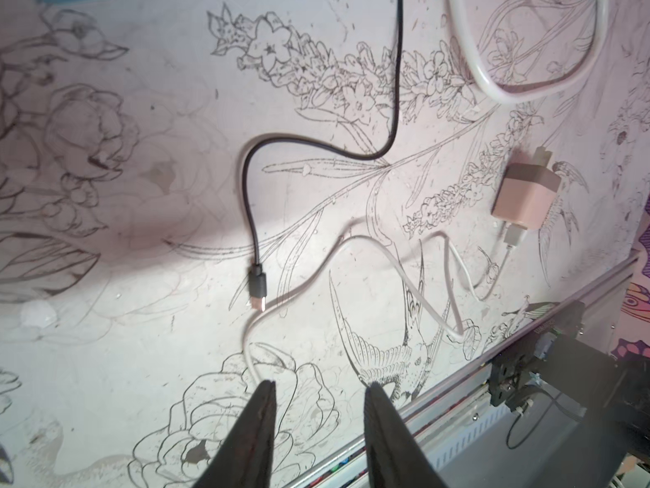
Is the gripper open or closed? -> Open
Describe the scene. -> A pale surface printed with flowers and a bird holds a black cable, a thin white cable attached to a pink charger, and part of a thick white loop. Two dark gripper fingers reach in from the bottom edge. A metal rail with dark machinery runs across the lower right.
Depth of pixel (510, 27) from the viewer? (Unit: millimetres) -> around 195 mm
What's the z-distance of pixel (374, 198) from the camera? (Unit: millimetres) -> around 179 mm
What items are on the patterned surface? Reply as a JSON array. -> ["black cable", "thin white cable", "pink charger", "thick white loop", "metal rail"]
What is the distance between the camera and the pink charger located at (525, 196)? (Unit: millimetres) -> around 224 mm
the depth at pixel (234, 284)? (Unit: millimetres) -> around 149 mm
